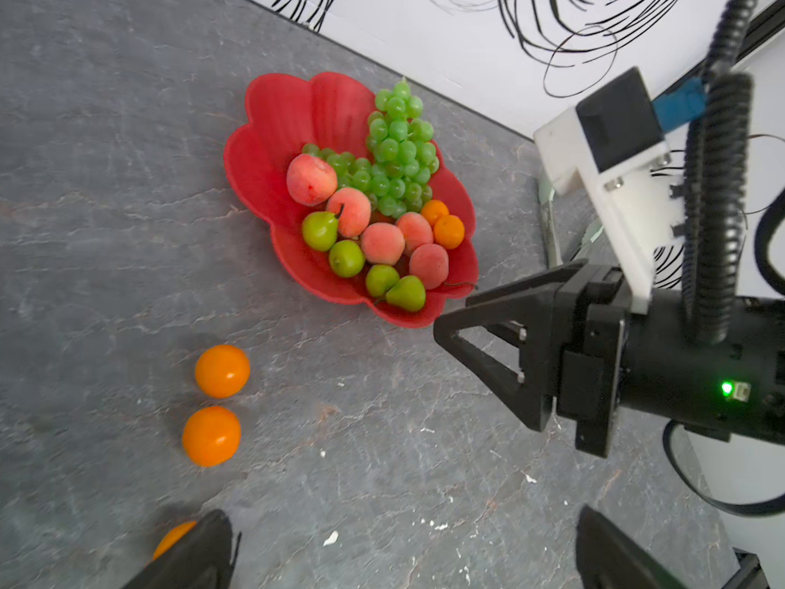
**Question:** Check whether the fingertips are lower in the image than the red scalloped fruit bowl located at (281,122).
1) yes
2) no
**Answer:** 1

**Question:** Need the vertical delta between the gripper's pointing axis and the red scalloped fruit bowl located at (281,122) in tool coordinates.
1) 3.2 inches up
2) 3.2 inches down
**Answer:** 1

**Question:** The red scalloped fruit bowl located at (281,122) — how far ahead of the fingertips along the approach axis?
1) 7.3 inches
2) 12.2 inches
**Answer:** 2

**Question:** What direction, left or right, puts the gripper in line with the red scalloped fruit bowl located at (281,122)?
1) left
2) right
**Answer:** 1

